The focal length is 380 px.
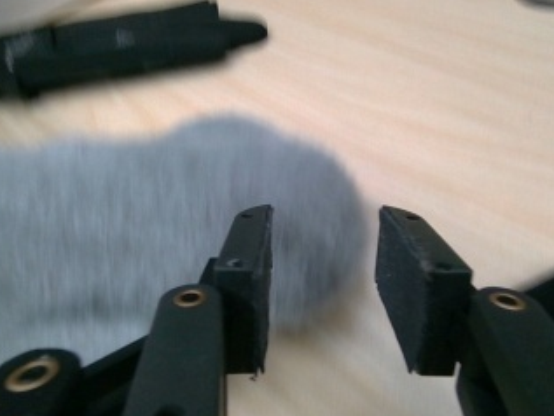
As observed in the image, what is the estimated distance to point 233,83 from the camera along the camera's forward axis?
25.0 centimetres

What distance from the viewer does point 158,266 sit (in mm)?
162

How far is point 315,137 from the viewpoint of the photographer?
21.0 centimetres

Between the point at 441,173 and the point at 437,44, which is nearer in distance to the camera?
the point at 441,173

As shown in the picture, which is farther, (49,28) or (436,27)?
(49,28)

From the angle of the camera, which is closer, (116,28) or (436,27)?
(436,27)

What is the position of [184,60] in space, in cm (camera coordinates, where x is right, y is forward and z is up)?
(-6.1, 25.4, 9.9)

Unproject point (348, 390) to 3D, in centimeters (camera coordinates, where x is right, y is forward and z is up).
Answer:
(2.6, 13.5, -6.6)

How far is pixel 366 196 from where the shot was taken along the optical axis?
18.3cm

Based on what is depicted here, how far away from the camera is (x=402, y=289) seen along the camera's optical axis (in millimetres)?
85

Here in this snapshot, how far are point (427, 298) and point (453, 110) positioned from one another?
16.7 cm

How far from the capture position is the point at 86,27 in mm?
288

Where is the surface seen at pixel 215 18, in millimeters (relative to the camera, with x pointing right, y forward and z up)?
(-44, 276, 138)

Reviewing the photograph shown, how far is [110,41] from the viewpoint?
26.8 cm

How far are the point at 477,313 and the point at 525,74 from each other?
208mm

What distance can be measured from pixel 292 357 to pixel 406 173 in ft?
0.338

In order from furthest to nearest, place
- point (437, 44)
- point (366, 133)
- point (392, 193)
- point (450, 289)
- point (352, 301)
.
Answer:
1. point (437, 44)
2. point (366, 133)
3. point (392, 193)
4. point (352, 301)
5. point (450, 289)

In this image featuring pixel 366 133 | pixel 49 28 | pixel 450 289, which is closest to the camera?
pixel 450 289

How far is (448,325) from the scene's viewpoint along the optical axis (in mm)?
73

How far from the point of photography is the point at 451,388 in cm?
13.1

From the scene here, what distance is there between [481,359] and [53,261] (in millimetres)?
160

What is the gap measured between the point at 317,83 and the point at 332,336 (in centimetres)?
15.7

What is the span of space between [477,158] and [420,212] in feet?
0.149
